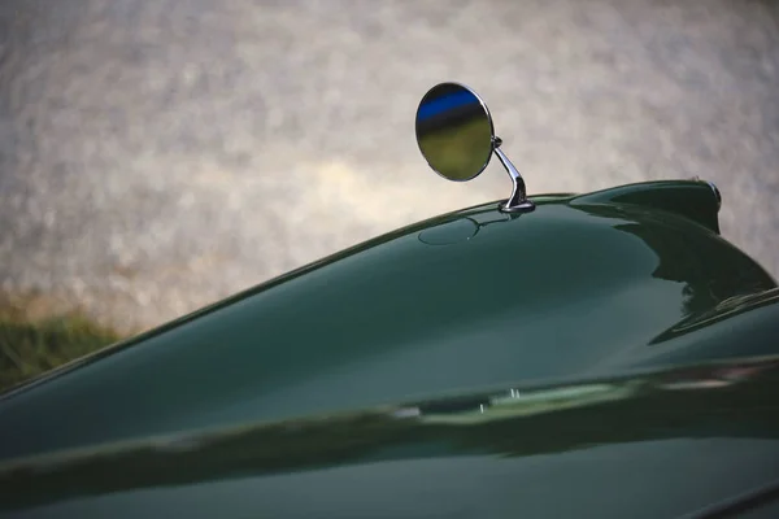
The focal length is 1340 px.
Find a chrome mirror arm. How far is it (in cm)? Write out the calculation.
Pixel: (517, 184)
Opposite edges: (496, 136), (522, 212)
Size in the image = √((522 − 496)² + (212 − 136)²) = 80 px
True size ≈ 8.7 cm
Distance = focal length × true size ÷ size in the image = 1340 × 8.7 ÷ 80 = 145.7 cm
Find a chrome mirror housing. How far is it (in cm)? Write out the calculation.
Pixel: (464, 139)
Opposite edges: (426, 94), (523, 210)
Size in the image = √((523 − 426)² + (210 − 94)²) = 151 px
True size ≈ 16.7 cm
Distance = focal length × true size ÷ size in the image = 1340 × 16.7 ÷ 151 = 148.2 cm
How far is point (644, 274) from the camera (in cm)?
132.9
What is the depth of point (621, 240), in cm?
137.6
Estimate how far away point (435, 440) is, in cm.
98.1
